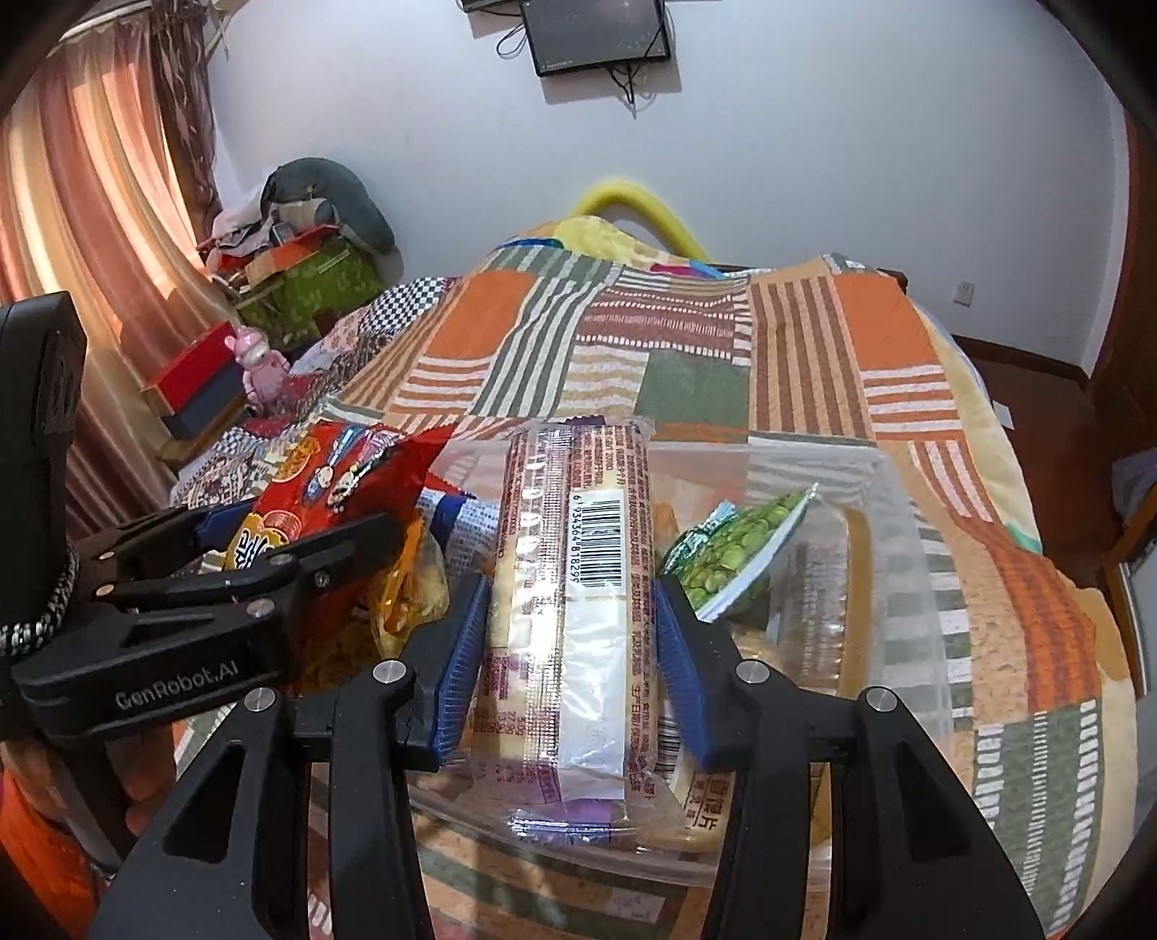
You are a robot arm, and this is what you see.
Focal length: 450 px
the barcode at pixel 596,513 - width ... 14 mm
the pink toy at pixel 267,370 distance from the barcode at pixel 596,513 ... 1061 mm
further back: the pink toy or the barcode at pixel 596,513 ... The pink toy
